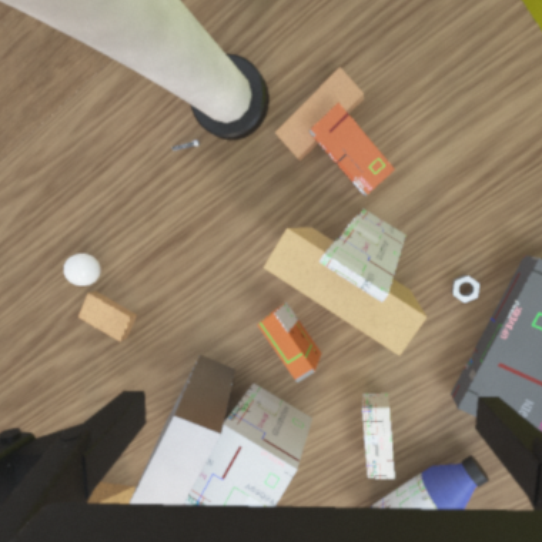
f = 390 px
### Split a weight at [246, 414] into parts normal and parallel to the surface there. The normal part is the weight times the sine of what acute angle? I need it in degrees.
0 degrees

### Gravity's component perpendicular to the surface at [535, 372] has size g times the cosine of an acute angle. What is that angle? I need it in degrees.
0 degrees

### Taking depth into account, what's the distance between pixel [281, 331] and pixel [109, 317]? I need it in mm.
242 millimeters

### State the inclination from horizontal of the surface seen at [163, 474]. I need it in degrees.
16 degrees

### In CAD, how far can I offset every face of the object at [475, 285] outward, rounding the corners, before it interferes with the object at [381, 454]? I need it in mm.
141 millimeters

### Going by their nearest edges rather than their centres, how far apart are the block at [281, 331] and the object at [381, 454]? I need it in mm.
69 millimeters

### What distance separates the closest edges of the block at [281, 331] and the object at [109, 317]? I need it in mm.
181 millimeters

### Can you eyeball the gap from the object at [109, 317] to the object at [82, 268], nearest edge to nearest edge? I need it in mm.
11 millimeters

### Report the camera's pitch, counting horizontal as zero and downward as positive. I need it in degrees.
74 degrees

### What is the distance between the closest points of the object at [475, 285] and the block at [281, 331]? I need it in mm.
168 millimeters

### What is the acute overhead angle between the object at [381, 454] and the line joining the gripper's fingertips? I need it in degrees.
84 degrees

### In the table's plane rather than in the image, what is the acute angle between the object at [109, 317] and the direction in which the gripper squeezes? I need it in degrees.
27 degrees

